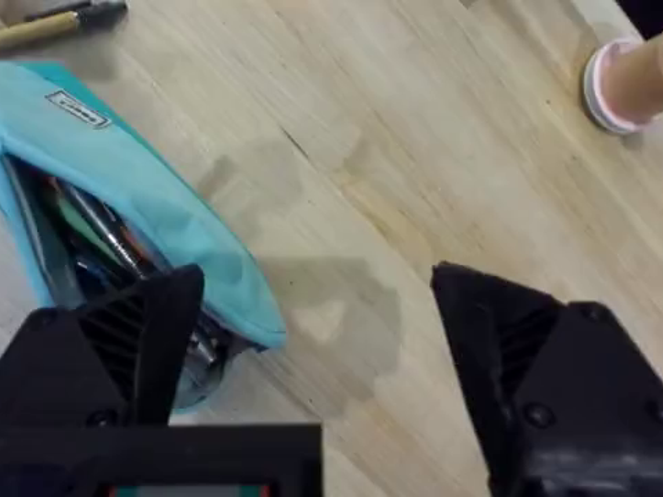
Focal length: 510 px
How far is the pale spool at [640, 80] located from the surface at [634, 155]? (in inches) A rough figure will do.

Roughly 3 inches in a straight line.

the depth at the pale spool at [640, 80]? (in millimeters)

I'd estimate 403 millimeters.

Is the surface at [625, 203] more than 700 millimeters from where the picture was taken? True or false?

false

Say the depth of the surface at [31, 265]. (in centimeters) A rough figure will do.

24 centimeters from the camera.

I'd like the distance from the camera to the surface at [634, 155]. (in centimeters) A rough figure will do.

It's 47 centimeters away.

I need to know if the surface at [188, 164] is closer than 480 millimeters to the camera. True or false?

true

